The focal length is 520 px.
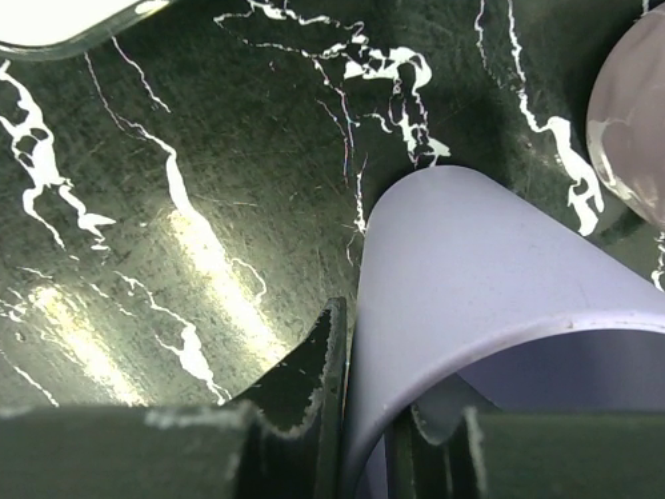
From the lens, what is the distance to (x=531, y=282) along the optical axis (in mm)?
86

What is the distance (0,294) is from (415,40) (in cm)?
19.2

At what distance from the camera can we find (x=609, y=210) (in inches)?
8.14

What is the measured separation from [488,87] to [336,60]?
0.06 metres

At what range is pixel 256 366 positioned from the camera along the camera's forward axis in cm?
23.4

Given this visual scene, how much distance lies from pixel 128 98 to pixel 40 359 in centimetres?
12.2

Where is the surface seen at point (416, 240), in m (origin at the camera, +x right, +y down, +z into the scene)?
(0.021, -0.002, 0.126)

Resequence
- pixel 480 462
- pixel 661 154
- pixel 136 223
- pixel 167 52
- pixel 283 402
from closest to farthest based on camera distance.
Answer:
pixel 480 462
pixel 283 402
pixel 661 154
pixel 167 52
pixel 136 223

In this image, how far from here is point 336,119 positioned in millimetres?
194

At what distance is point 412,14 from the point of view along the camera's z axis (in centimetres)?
18.0

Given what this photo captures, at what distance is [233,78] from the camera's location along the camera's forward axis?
189mm

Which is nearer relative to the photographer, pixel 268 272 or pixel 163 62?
pixel 163 62

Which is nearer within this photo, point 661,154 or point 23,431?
point 23,431

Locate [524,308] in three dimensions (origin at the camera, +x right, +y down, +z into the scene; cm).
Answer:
(3.0, 0.9, 7.8)

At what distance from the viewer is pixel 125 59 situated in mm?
187

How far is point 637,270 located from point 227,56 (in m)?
0.19

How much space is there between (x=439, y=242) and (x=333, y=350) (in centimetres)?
3.4

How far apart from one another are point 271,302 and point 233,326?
0.02 metres

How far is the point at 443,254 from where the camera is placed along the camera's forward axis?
0.11 m

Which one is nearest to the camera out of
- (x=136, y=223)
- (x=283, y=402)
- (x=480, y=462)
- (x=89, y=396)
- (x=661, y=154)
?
(x=480, y=462)

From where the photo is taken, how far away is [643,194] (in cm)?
15.9

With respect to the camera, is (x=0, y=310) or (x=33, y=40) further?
(x=0, y=310)

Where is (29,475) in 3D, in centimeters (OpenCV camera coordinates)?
(-1.8, 1.4, 3.3)
